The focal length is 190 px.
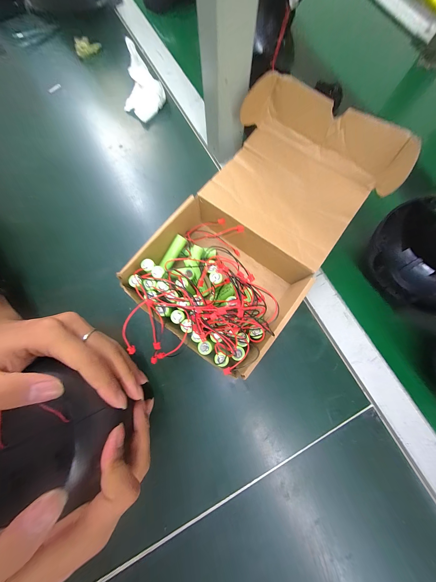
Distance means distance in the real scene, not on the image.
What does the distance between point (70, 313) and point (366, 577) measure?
404 mm

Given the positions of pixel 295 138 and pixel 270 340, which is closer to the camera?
pixel 270 340

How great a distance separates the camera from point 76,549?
128 millimetres

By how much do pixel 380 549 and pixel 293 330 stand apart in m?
0.24

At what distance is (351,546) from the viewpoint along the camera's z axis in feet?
0.68

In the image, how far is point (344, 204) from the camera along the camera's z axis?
225mm

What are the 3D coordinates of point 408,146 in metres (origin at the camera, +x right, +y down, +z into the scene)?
(0.187, -0.141, 0.191)

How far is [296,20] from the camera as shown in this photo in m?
0.35

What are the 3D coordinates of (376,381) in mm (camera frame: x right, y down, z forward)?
(190, 109, 234)

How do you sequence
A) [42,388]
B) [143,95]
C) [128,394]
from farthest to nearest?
[143,95] → [128,394] → [42,388]

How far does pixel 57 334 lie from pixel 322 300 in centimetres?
28.5

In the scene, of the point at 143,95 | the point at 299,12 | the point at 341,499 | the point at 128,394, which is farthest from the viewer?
the point at 299,12

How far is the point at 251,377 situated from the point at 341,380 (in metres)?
0.11

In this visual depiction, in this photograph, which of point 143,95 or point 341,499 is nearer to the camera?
point 341,499

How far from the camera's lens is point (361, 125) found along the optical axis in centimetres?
20.3

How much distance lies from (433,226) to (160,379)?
366 millimetres

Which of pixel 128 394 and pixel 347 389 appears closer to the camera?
pixel 128 394

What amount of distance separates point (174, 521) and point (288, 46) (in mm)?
765

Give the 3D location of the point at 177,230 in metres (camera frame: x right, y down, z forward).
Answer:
(-0.048, -0.072, 0.234)

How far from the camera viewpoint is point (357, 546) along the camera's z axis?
8.11 inches

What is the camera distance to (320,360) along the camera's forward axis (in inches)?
9.53

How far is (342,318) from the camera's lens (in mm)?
250

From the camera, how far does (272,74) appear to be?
202 mm
